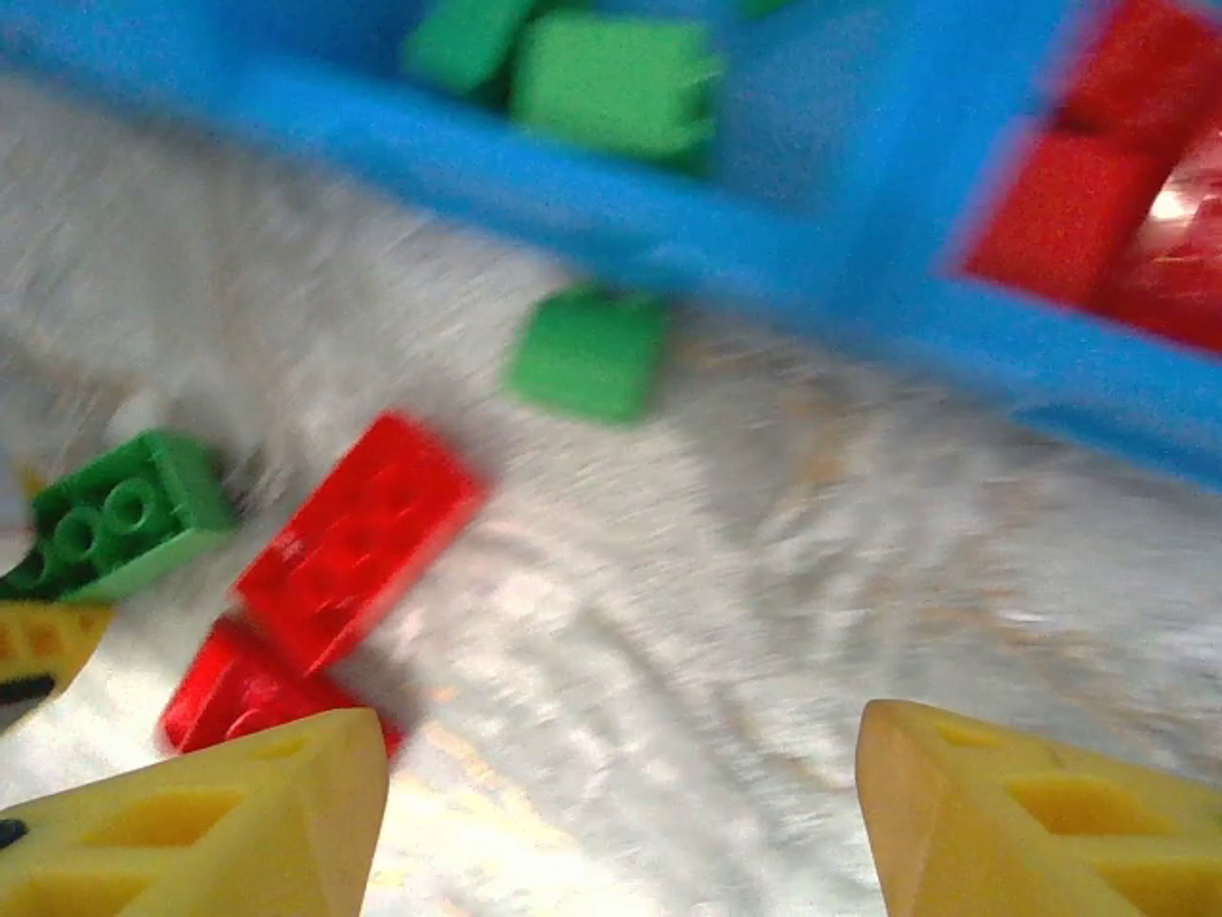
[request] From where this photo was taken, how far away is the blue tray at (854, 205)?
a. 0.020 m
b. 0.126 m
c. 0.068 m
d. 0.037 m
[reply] b
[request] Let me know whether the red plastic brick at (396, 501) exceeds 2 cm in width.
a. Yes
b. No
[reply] a
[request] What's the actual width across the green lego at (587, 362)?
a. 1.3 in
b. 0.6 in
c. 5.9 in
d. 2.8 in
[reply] a
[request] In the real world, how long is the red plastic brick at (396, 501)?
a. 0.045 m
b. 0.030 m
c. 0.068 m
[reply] c
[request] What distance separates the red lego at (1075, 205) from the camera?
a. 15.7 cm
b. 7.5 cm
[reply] a
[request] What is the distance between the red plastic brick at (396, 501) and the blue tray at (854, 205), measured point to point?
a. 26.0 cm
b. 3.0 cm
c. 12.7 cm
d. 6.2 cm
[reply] c
